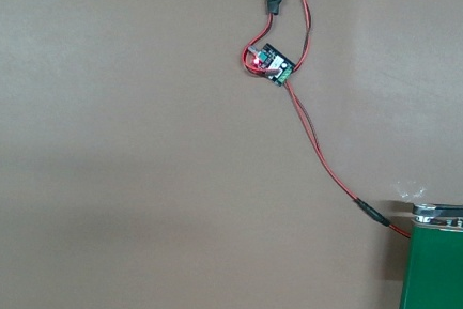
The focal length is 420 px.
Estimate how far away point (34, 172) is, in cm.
58.0
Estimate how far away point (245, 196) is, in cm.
58.4
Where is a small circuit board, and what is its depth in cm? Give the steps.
Position in the image: (271, 58)
Edge pixels: (259, 53), (288, 76)
Apparent size = √((288 - 259)² + (76 - 53)²) = 37 px
Real size ≈ 4.9 cm
Distance = focal length · real size / apparent size = 420 · 4.9 / 37 = 55.6 cm
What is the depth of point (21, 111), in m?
0.567
